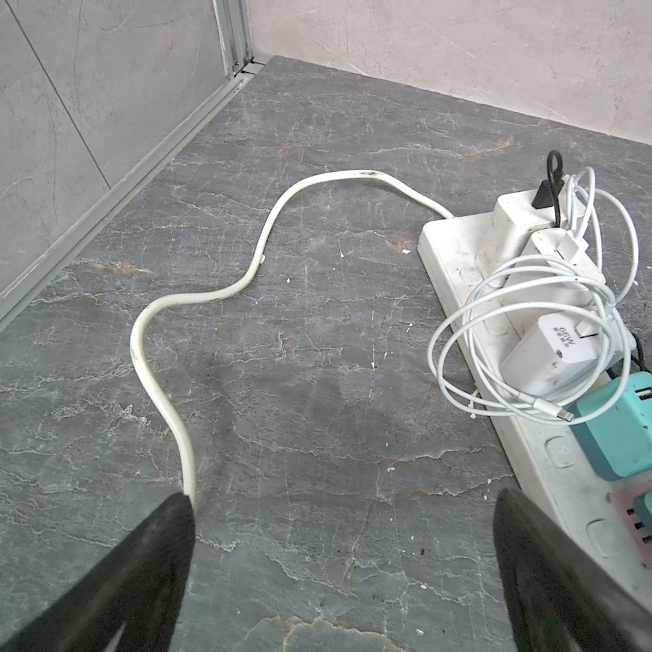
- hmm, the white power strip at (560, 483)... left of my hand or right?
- My answer: right.
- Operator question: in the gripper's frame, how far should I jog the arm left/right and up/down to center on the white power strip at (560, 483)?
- It's 4.8 inches right and 3.4 inches down.
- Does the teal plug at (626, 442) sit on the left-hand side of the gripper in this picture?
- no
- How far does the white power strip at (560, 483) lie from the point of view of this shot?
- I'd say 8.1 inches.
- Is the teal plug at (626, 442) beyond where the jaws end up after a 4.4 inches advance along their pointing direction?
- no
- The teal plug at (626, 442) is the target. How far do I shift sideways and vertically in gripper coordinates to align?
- It's 5.6 inches right and 2.0 inches down.
